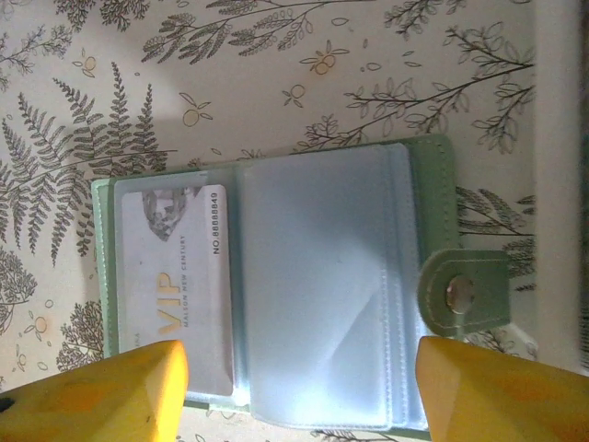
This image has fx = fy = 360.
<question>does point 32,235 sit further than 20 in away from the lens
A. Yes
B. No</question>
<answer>B.</answer>
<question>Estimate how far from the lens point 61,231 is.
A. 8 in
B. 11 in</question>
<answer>A.</answer>
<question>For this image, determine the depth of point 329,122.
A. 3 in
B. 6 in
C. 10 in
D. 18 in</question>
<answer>B.</answer>
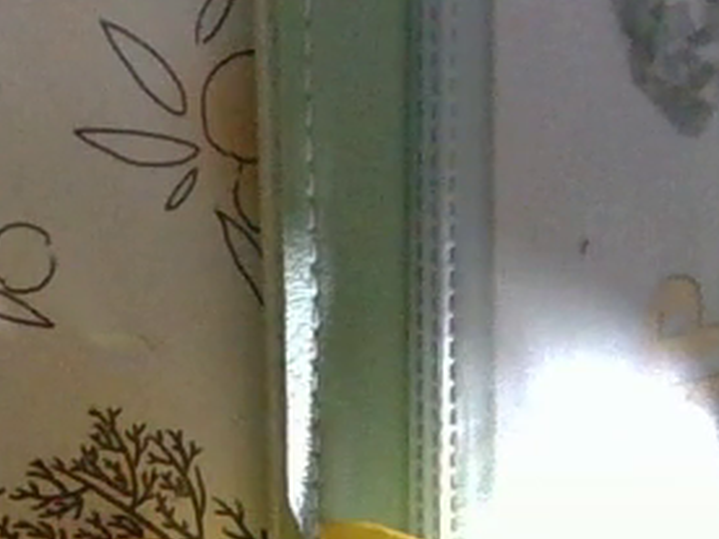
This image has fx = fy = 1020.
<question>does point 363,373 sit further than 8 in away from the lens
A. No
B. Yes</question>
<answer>A.</answer>
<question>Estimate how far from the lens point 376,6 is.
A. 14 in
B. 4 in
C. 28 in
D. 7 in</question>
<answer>B.</answer>
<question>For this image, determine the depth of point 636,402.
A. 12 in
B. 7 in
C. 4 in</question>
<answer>C.</answer>
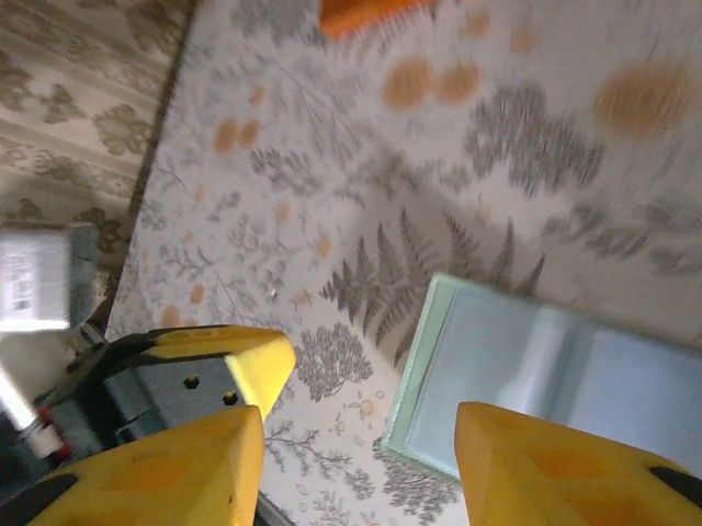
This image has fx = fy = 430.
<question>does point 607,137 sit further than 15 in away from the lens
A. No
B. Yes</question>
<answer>A.</answer>
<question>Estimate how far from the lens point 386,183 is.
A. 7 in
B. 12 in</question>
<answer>B.</answer>
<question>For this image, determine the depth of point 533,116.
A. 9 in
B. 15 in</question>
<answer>A.</answer>
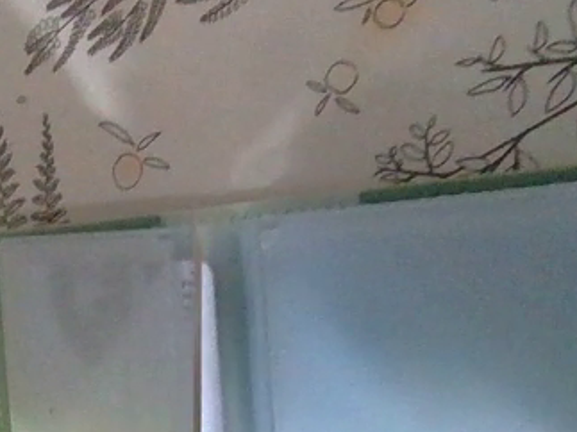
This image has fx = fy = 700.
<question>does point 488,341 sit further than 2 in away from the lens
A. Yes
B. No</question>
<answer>A.</answer>
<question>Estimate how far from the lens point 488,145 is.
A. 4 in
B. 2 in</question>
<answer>A.</answer>
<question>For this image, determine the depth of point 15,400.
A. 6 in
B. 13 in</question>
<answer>A.</answer>
